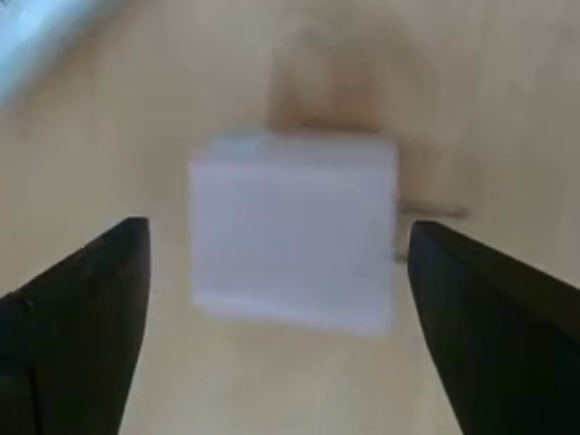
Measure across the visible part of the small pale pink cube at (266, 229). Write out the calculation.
Physical span ≈ 3.8 cm
Edges: (192, 226), (396, 235)
Span in the image = √((396 - 192)² + (235 - 226)²) = 204 px
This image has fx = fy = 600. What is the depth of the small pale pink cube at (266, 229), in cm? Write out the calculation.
Depth = focal length · physical span / span in the image = 600 · 3.8 / 204 = 11.2 cm
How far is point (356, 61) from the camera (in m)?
0.136
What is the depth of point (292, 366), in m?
0.149
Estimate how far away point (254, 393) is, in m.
0.153
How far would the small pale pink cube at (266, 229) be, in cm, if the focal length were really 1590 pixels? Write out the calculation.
Depth = focal length · physical span / span in the image = 1590 · 3.8 / 204 = 29.6 cm
